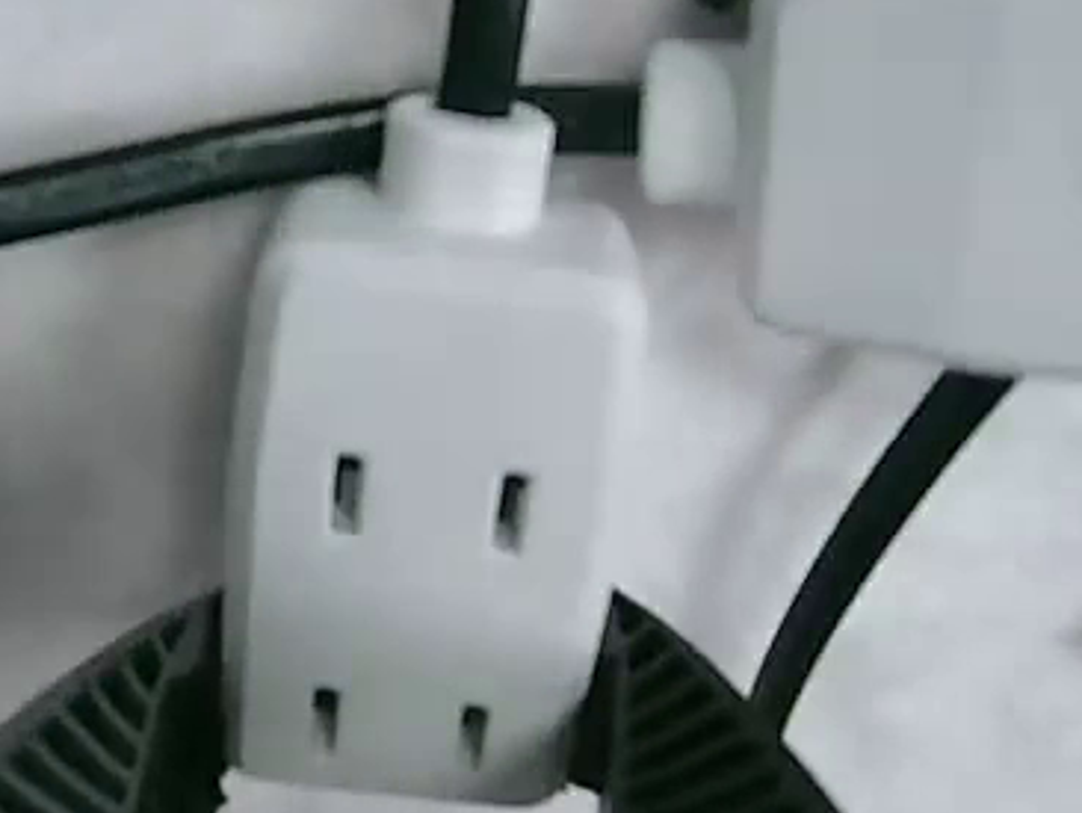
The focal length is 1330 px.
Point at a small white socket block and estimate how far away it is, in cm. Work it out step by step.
Position in the image: (427, 465)
Edges: (229, 465), (604, 514)
Span in pixels = sqrt((604 - 229)^2 + (514 - 465)^2) = 378 px
Physical span: about 3.1 cm
Depth = focal length * physical span / span in pixels = 1330 * 3.1 / 378 = 10.9 cm
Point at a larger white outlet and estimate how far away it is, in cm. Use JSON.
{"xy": [1033, 161], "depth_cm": 9.0}
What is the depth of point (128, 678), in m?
0.110
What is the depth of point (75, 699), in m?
0.107
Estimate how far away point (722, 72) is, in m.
0.101
